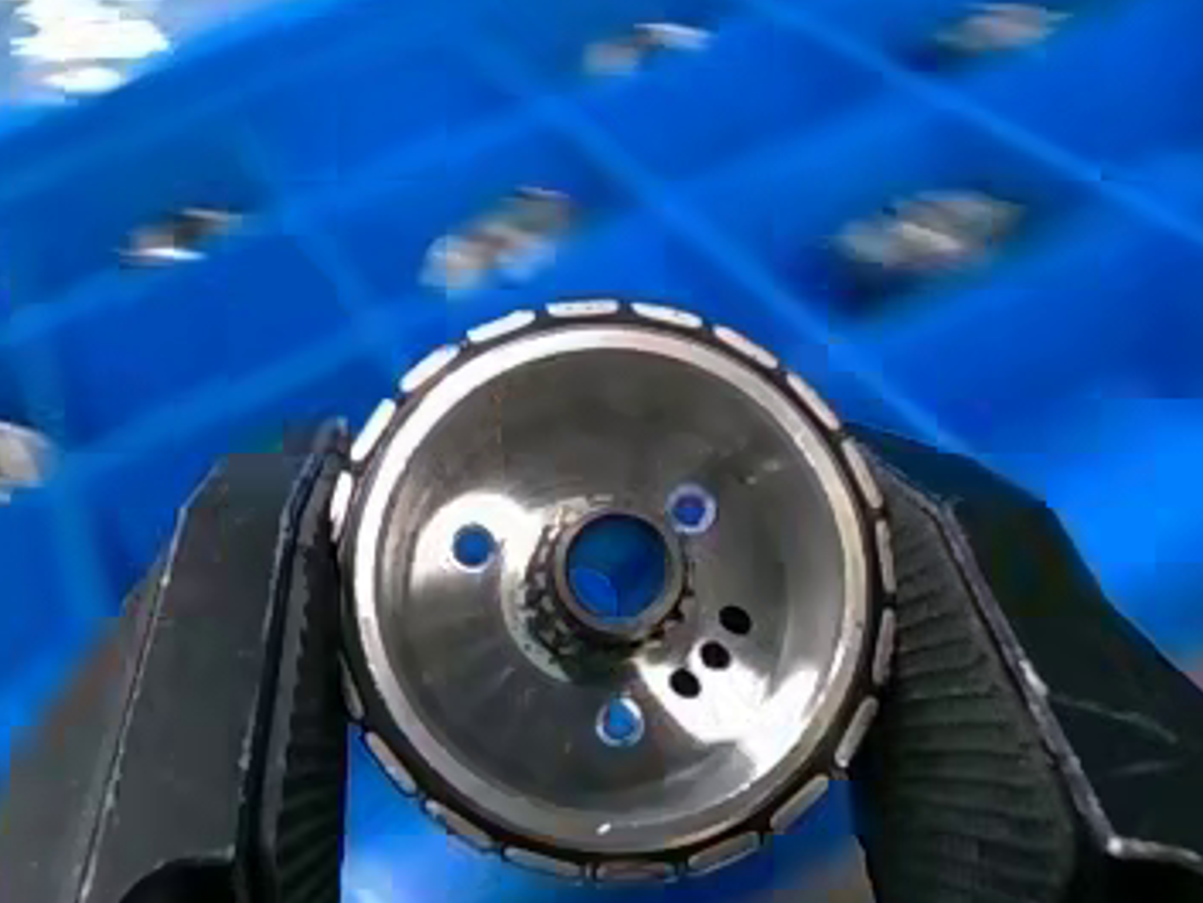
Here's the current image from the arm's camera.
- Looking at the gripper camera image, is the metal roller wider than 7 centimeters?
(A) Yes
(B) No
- (B) No
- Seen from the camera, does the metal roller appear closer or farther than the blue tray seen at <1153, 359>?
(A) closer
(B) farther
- (A) closer
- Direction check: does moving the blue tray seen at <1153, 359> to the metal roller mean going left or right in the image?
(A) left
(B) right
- (A) left
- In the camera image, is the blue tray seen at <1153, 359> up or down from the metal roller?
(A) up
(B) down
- (A) up
